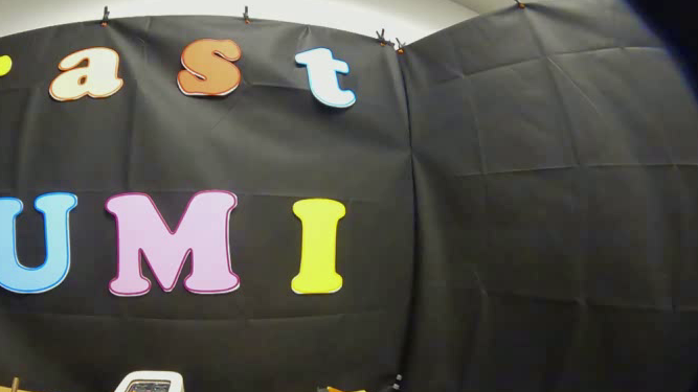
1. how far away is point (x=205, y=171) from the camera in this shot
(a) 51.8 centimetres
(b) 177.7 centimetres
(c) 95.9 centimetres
(c) 95.9 centimetres
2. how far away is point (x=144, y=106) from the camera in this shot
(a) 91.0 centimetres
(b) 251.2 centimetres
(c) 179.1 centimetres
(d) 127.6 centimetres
(a) 91.0 centimetres
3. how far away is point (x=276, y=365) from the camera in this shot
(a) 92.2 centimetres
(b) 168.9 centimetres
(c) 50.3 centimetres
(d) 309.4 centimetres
(a) 92.2 centimetres
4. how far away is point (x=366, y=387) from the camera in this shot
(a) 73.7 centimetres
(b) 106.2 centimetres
(b) 106.2 centimetres
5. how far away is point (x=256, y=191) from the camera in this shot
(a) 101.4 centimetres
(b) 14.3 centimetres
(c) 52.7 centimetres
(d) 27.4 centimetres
(a) 101.4 centimetres
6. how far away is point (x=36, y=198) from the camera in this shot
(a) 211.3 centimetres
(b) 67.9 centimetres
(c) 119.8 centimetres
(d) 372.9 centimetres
(b) 67.9 centimetres
